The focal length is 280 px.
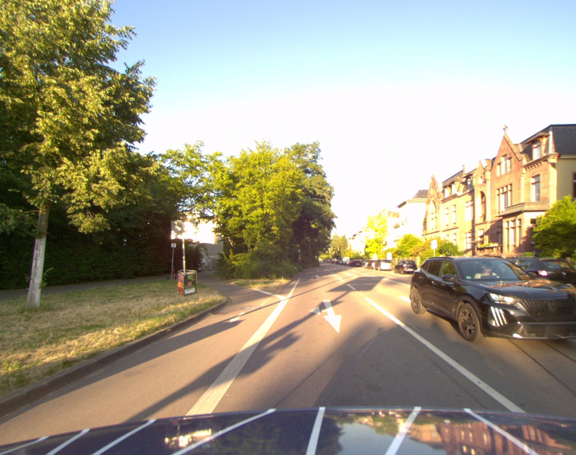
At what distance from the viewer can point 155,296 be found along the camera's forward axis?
13.3m

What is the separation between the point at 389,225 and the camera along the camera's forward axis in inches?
2985

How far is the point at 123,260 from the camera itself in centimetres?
2476

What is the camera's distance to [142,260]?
89.5ft

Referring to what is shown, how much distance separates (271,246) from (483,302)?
2165 centimetres

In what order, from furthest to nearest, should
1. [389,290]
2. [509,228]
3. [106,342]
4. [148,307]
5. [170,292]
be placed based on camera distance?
[509,228]
[170,292]
[389,290]
[148,307]
[106,342]

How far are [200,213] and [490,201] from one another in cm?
3083

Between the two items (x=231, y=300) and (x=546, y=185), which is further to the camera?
(x=546, y=185)

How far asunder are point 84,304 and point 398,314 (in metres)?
11.3

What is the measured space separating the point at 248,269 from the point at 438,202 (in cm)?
3522

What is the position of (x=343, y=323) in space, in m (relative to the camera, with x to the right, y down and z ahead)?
(1.47, 2.50, 7.00)

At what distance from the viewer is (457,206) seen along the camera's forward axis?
38.1m

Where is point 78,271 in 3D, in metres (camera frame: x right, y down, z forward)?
(-13.75, 3.11, 20.55)

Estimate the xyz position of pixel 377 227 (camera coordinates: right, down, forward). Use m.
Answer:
(25.27, 0.12, 76.43)

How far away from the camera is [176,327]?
23.7 ft

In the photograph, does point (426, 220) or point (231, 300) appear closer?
point (231, 300)

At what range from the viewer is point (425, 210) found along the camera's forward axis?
2285 inches

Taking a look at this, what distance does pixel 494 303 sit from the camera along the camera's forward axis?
412 centimetres

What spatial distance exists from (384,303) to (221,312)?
18.9ft

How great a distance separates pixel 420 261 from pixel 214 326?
116ft

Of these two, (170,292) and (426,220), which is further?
(426,220)

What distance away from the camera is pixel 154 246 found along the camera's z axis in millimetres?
28982

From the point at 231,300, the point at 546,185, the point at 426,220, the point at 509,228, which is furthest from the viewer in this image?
the point at 426,220
